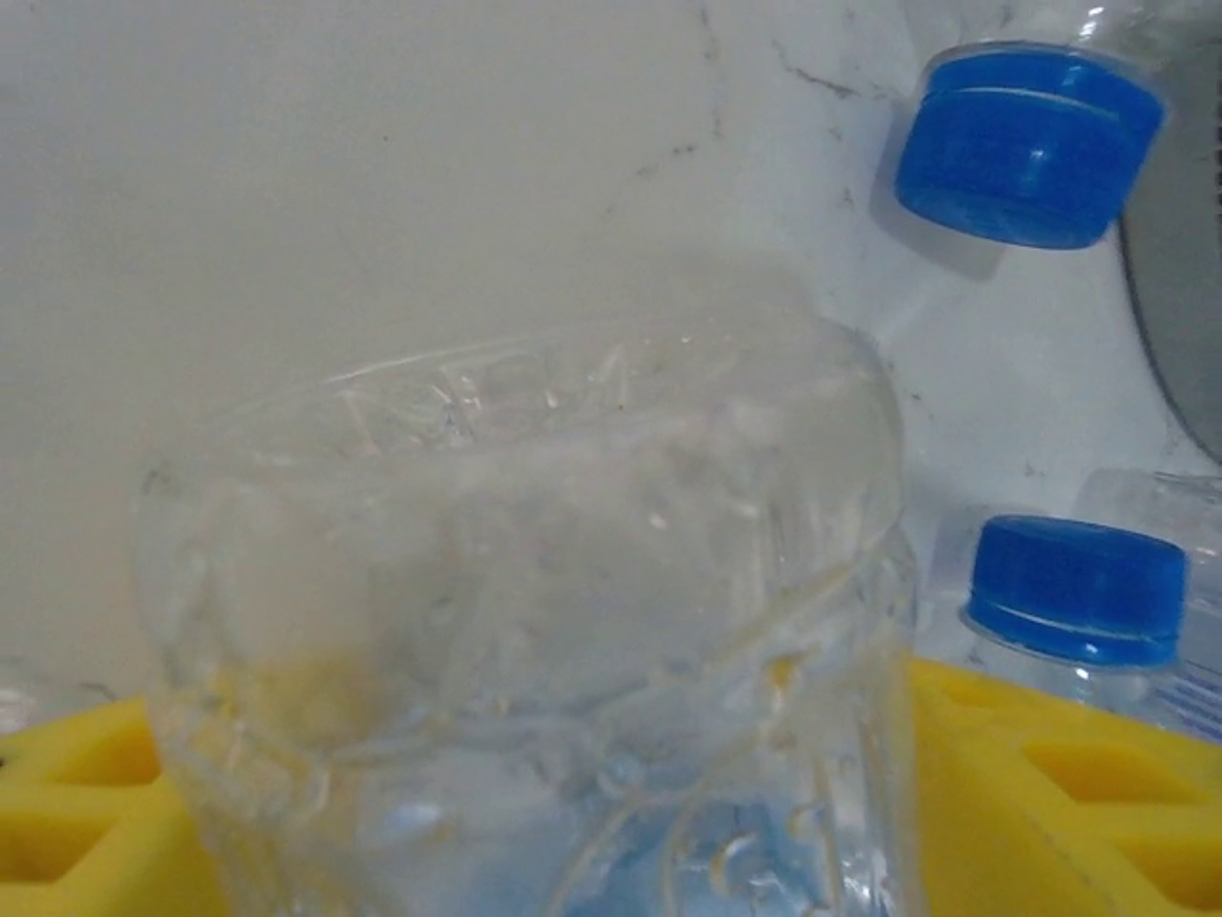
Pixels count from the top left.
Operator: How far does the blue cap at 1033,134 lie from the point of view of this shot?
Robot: 10 cm.
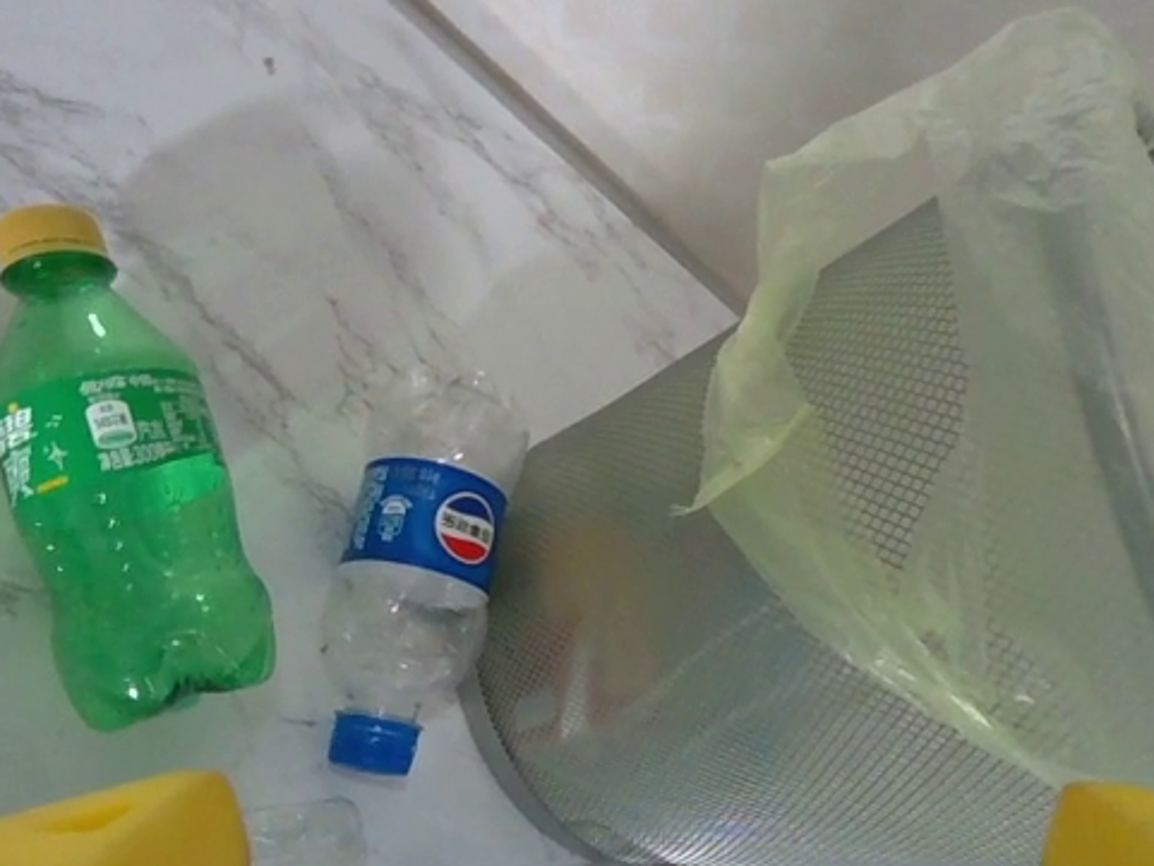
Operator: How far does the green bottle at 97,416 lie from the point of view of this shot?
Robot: 27 cm.
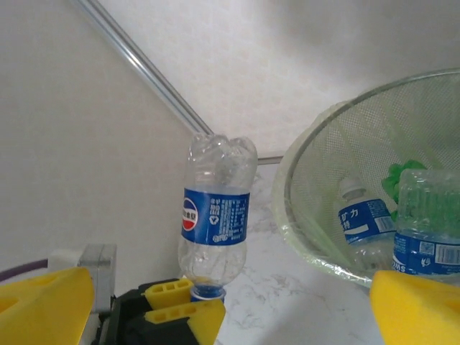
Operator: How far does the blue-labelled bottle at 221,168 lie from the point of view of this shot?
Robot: 23 cm.
